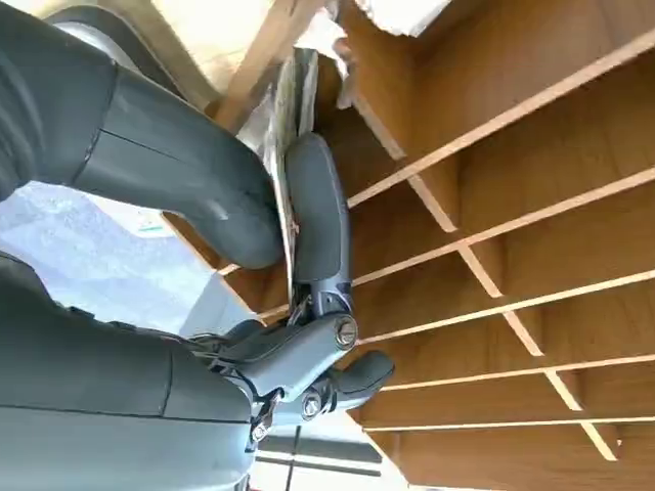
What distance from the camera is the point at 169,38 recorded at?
0.616ft

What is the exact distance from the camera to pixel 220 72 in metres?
0.199

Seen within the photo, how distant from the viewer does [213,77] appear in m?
0.201

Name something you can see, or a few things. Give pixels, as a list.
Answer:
- thin card (280,176)

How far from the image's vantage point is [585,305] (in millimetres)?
155

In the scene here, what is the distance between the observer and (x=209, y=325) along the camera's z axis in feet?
4.369
